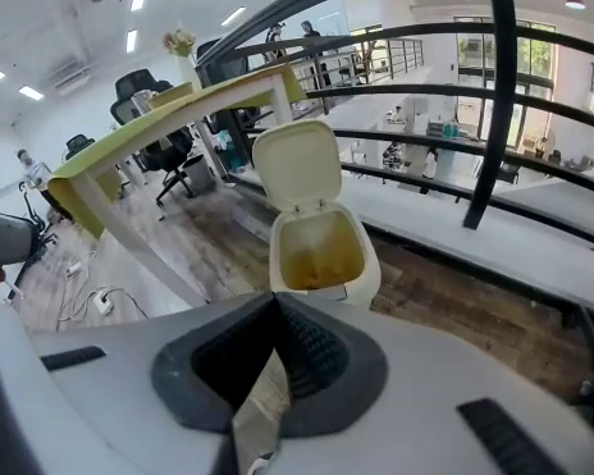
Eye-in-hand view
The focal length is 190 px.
The depth of the point at (266, 206) is 1242mm.
The depth of the point at (398, 301) is 670mm.
The depth of the point at (264, 195) is 1341mm.
